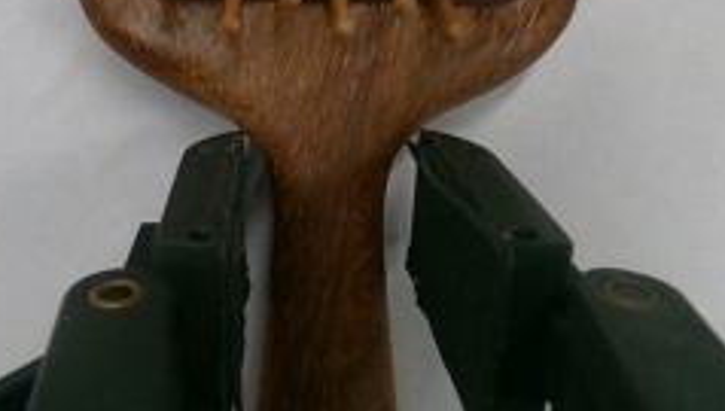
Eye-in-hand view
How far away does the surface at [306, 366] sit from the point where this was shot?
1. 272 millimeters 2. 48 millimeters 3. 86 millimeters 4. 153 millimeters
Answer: 3
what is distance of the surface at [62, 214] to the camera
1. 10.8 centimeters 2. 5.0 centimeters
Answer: 1
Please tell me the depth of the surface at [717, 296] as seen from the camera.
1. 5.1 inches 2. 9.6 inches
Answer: 1
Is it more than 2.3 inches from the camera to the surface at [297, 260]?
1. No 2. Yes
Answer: 2
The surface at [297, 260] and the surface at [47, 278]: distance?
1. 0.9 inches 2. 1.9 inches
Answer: 2
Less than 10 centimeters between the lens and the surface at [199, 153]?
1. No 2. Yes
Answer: 2
